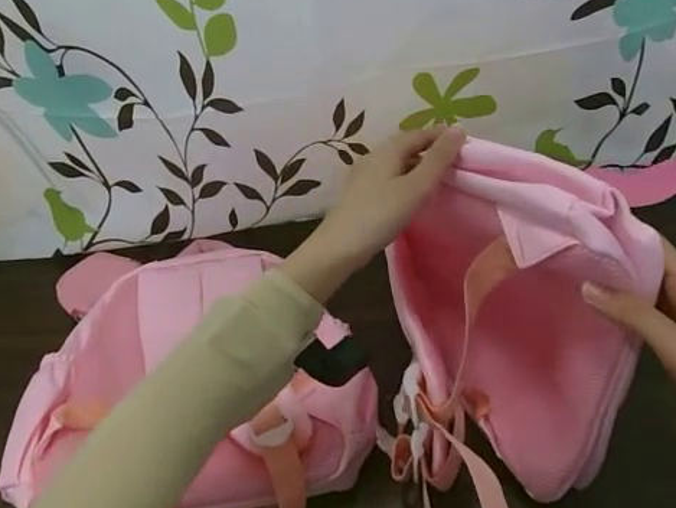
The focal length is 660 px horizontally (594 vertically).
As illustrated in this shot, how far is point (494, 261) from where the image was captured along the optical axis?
1.471ft

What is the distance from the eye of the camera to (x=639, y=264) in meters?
0.387

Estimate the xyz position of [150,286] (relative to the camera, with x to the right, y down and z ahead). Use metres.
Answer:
(-0.193, 0.036, 0.685)

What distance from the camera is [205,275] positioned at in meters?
0.688

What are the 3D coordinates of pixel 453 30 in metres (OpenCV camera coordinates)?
(0.105, -0.222, 0.574)

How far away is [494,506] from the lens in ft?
1.304

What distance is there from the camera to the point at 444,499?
507 mm

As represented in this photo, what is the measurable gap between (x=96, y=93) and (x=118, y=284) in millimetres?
224

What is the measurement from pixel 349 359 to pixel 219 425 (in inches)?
4.06

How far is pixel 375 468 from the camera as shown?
563 mm

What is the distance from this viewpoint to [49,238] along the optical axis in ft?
2.558

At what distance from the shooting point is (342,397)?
0.560m

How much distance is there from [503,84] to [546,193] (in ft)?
0.929

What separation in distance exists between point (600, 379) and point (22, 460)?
1.395 ft

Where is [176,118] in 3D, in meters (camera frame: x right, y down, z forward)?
(-0.153, -0.141, 0.605)

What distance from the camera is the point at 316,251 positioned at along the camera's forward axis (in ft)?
1.369
